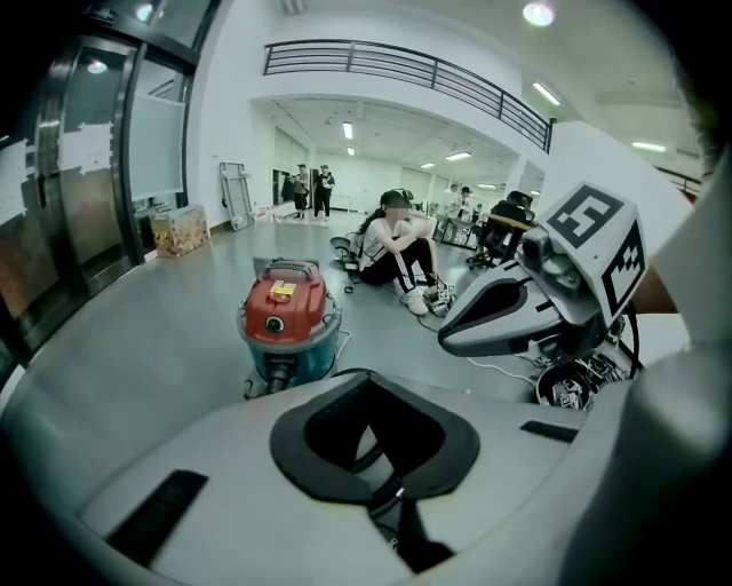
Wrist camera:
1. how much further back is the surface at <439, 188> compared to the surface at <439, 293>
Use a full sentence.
Relative to the surface at <439, 293>, the surface at <439, 188> is further back by 496.9 centimeters.
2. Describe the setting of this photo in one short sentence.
It is a large indoor room with white walls and a smooth grey-green floor.
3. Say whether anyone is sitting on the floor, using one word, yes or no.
Yes
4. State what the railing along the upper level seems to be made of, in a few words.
Dark painted metal
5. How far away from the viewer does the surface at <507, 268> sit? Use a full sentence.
The range from the camera to the surface at <507, 268> is 15.4 centimeters.
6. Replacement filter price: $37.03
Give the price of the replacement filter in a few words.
$37.03
